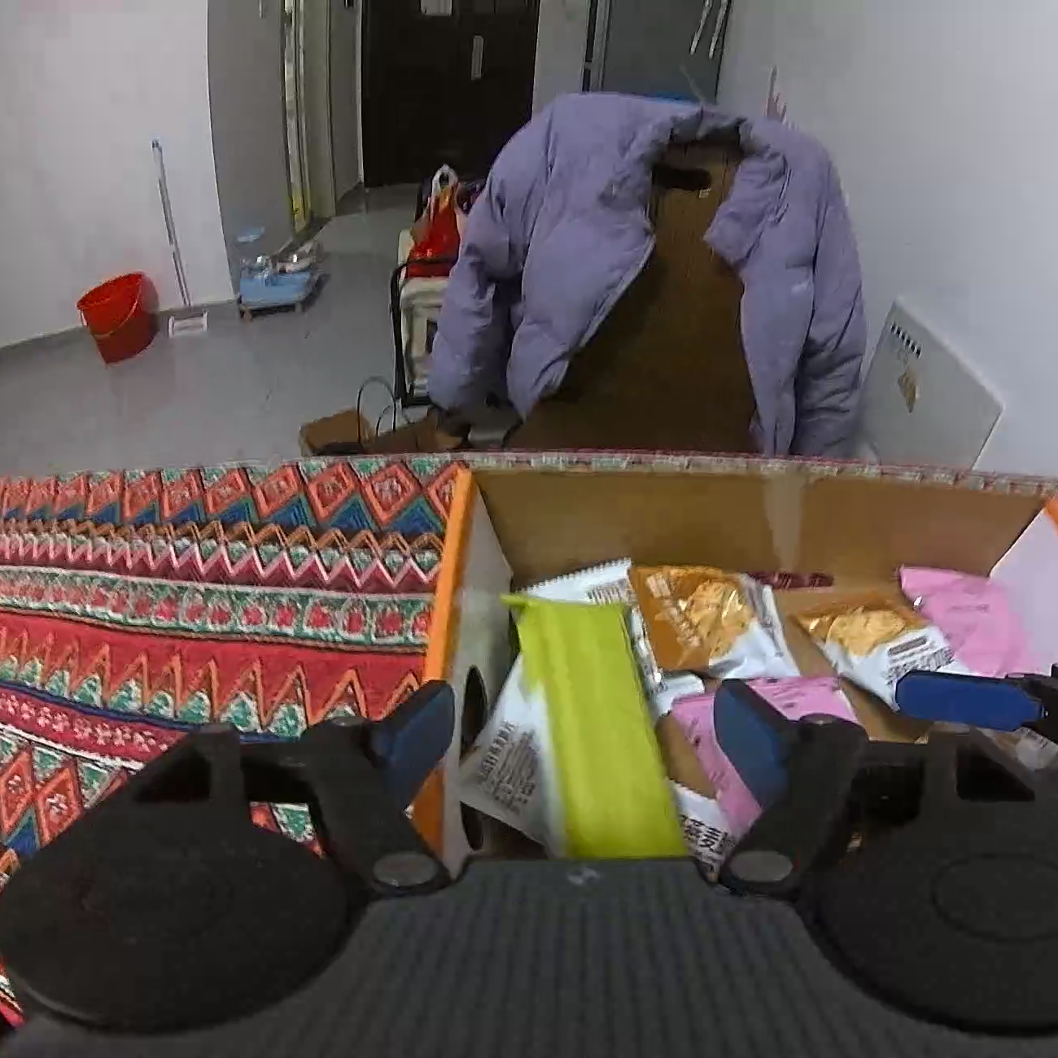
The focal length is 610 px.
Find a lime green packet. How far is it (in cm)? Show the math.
Position in the image: (592, 717)
Edges: (551, 736), (647, 713)
Apparent size = sqrt((647 - 551)^2 + (736 - 713)^2) = 99 px
Physical size: about 3.4 cm
Depth = focal length * physical size / apparent size = 610 * 3.4 / 99 = 20.9 cm
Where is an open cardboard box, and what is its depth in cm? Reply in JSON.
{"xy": [754, 505], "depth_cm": 27.4}
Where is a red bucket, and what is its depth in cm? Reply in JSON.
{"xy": [115, 313], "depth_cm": 174.1}
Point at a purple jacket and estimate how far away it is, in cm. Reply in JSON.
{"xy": [649, 243], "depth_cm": 80.0}
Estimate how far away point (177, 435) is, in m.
1.560
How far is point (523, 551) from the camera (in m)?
0.281
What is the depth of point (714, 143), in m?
0.738
